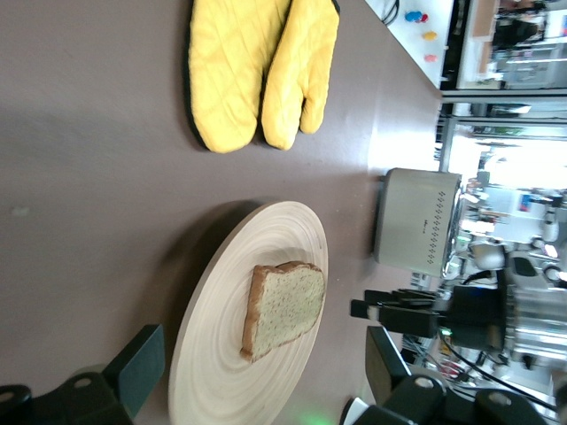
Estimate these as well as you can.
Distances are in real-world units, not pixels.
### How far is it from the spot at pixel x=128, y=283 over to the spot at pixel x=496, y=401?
Roughly 265 mm.

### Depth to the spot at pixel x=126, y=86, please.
Roughly 251 mm.

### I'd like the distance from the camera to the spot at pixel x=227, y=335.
Roughly 385 mm.

